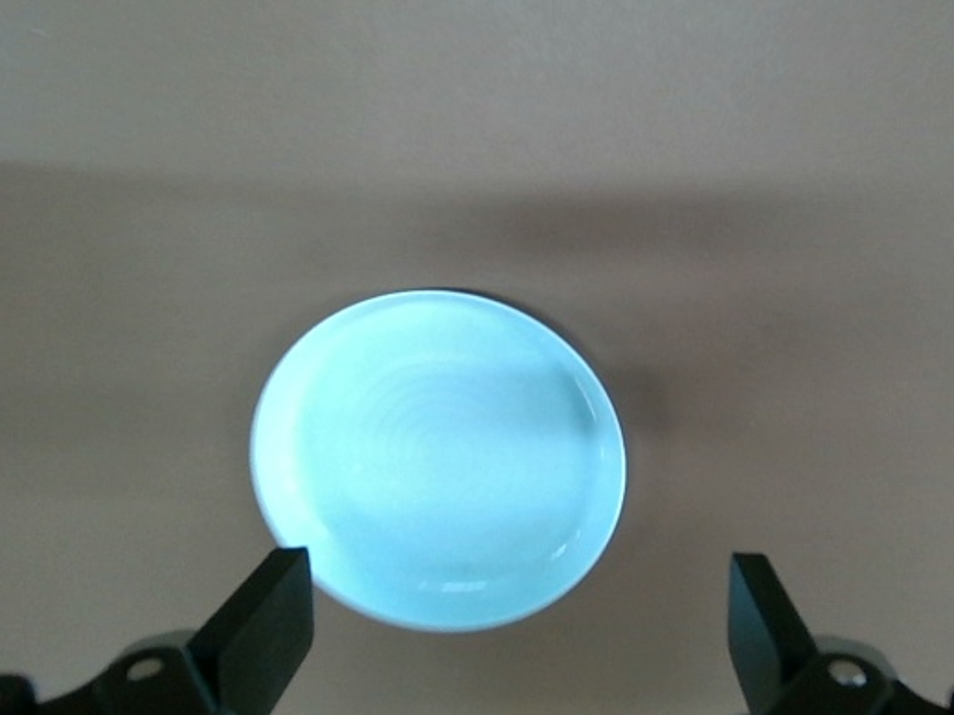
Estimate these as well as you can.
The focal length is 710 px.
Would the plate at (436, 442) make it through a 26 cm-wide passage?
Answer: Yes.
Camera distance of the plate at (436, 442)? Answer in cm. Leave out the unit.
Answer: 36.2
